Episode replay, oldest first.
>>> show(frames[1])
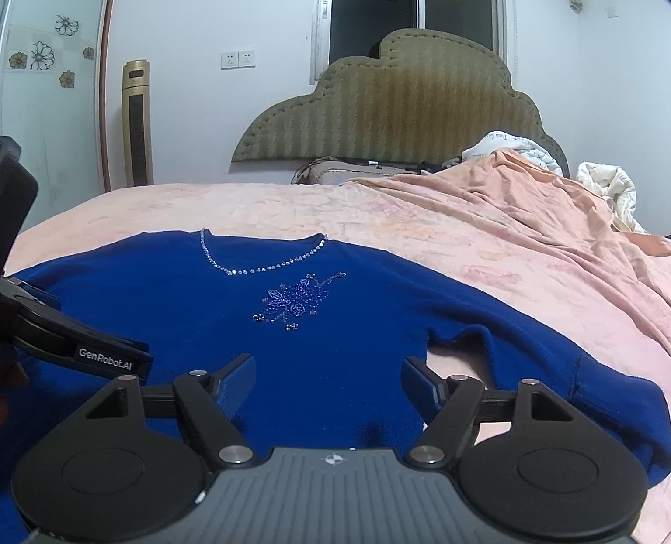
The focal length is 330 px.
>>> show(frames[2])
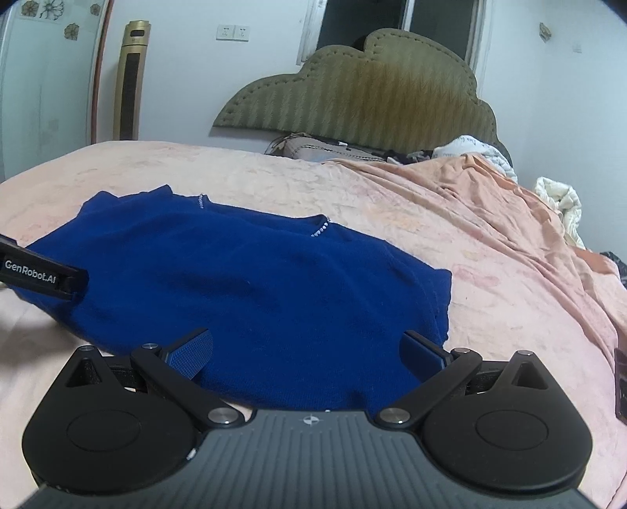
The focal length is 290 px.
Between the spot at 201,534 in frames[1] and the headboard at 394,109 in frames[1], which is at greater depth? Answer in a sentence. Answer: When the spot at 201,534 in frames[1] and the headboard at 394,109 in frames[1] are compared by camera distance, the farther is the headboard at 394,109 in frames[1].
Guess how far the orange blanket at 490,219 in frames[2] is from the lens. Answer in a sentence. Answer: The image puts the orange blanket at 490,219 in frames[2] at a depth of 0.530 m.
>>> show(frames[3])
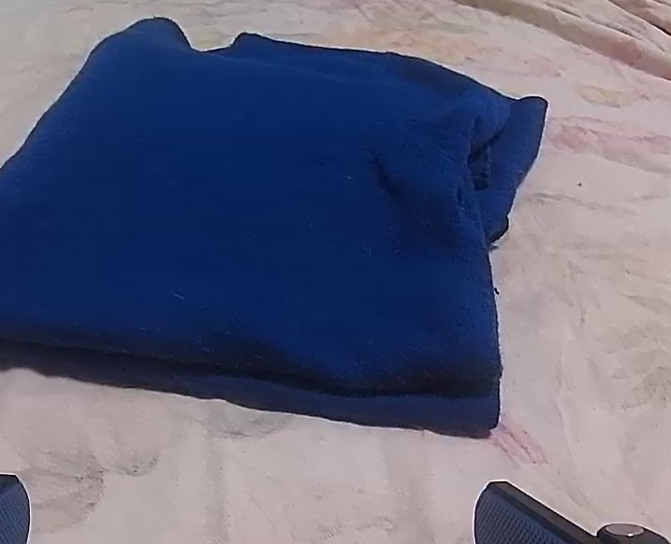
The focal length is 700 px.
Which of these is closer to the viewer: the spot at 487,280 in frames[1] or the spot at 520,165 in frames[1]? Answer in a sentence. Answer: Comparing the spot at 487,280 in frames[1] with the spot at 520,165 in frames[1], the nearer to the camera is the spot at 487,280 in frames[1].
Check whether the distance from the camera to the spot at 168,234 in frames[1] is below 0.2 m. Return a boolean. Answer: False
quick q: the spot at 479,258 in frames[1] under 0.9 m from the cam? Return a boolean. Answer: True
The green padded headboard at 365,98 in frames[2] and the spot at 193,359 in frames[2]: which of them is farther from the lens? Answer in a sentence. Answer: As for the green padded headboard at 365,98 in frames[2] and the spot at 193,359 in frames[2], the farther away is the green padded headboard at 365,98 in frames[2].
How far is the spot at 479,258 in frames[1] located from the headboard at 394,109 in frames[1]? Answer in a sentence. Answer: The estimated distance from the headboard at 394,109 in frames[1] to the spot at 479,258 in frames[1] is 1.338 m.
